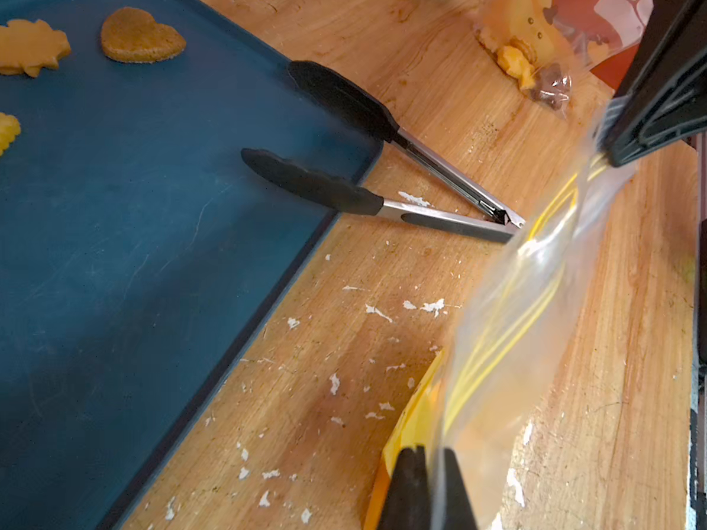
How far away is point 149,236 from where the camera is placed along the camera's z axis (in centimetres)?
26.8

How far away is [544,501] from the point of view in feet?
0.808

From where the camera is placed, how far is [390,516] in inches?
2.99

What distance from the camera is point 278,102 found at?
13.26 inches

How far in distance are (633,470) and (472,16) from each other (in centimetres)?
50.0

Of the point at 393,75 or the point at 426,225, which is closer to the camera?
the point at 426,225

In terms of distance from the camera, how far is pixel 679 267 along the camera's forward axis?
1.209 ft

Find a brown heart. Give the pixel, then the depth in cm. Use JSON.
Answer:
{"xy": [142, 36], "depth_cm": 31.9}

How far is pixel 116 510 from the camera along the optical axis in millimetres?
211

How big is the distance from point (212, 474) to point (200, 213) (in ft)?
0.473

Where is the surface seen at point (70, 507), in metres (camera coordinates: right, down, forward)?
(-0.120, 0.099, 0.209)

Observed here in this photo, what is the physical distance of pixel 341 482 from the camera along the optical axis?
233 millimetres

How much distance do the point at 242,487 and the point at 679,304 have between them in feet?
1.323

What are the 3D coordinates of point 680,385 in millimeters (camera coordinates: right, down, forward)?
(287, 100, 305)

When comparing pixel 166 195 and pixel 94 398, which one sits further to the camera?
pixel 166 195

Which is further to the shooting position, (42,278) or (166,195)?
(166,195)

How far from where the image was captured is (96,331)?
24.0cm
